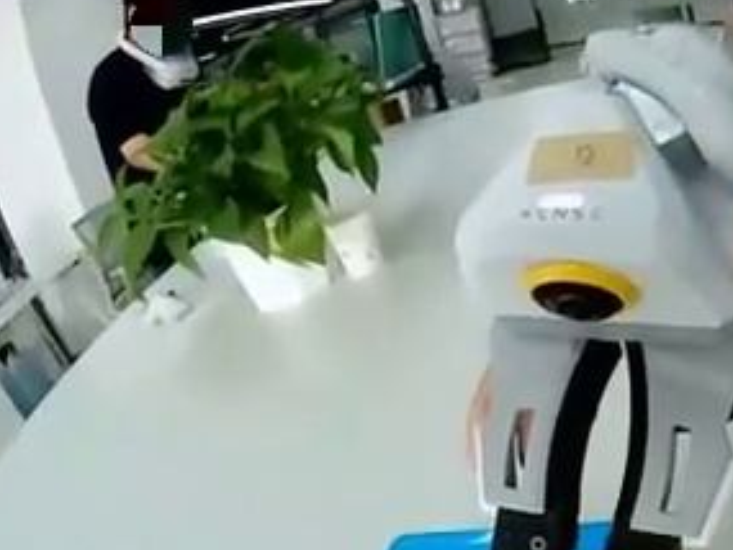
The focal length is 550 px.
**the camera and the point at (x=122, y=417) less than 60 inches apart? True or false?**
True

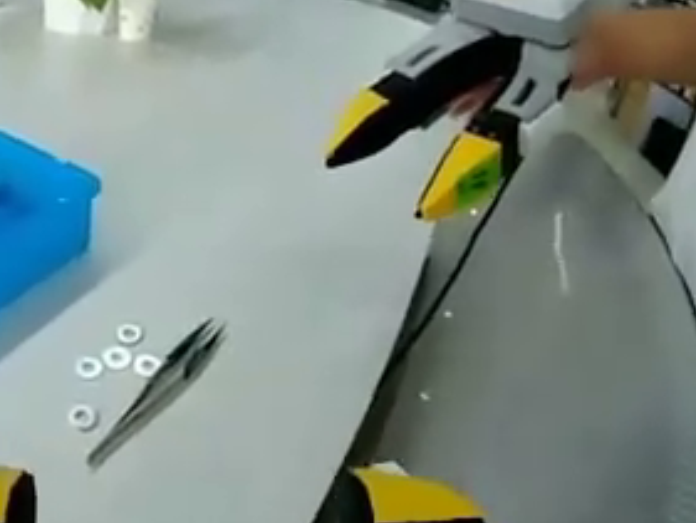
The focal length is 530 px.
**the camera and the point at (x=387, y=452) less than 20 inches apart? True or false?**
True

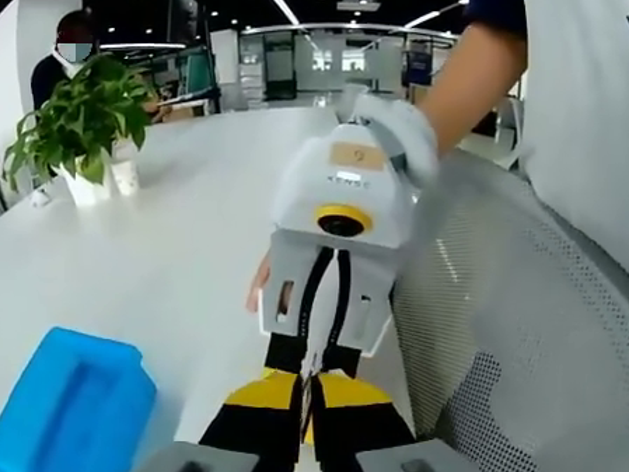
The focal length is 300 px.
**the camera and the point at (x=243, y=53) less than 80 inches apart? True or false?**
False

